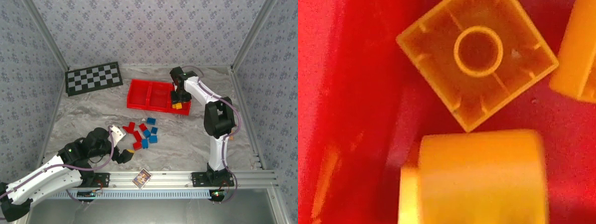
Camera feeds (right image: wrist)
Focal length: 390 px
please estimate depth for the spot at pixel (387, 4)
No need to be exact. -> approx. 0.10 metres
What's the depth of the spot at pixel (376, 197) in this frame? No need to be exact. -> approx. 0.15 metres
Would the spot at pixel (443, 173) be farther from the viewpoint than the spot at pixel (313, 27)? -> yep
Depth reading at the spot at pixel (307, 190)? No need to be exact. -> approx. 0.08 metres
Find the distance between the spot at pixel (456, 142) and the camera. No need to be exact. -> approx. 0.11 metres
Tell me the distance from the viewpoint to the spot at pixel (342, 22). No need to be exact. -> approx. 0.07 metres
